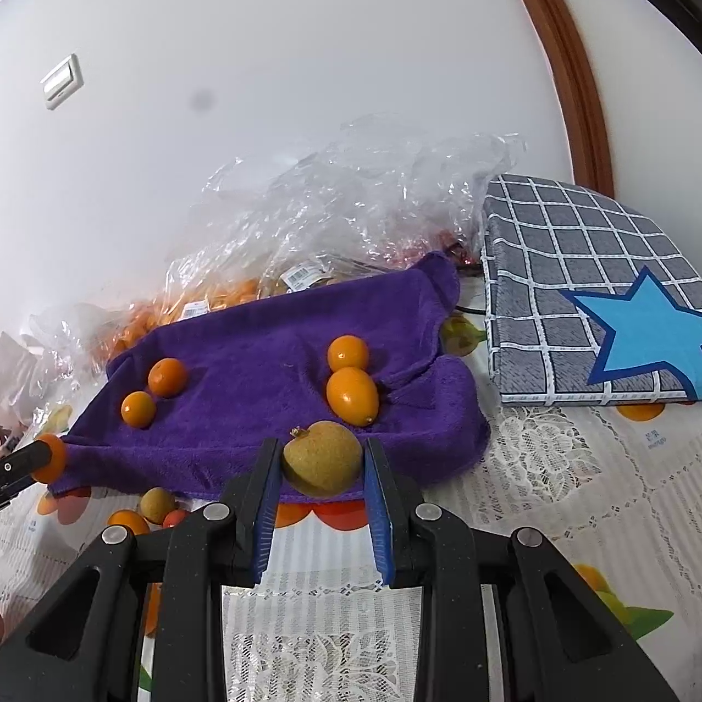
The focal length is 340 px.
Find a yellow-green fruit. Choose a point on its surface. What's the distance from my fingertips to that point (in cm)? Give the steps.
Where the fingertips would meet: at (324, 454), depth ~ 12.9 cm
Yellow-green fruit: at (322, 454), depth ~ 10.6 cm
Forward = object depth - fingertip depth = 10.6 - 12.9 = -2.3 cm
Right of the fingertips ~ -0.1 cm
Down from the fingertips ~ -0.6 cm
Distance = sqrt(forward**2 + right**2 + down**2) = sqrt((-2.3)**2 + (-0.1)**2 + (-0.6)**2) = 2.4 cm
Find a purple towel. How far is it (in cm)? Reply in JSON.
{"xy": [255, 363], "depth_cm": 31.8}
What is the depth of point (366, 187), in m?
0.33
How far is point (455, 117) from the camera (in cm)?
37.4
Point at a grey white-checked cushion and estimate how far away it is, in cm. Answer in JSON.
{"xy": [555, 236], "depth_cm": 26.2}
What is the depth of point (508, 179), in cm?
32.2
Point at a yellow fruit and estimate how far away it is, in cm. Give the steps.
Location: (350, 393)
Opposite edges: (352, 367), (352, 424)
Apparent span = 424 - 367 = 57 px
True span ~ 3.7 cm
Depth = focal length * true span / apparent span = 340 * 3.7 / 57 = 22.1 cm
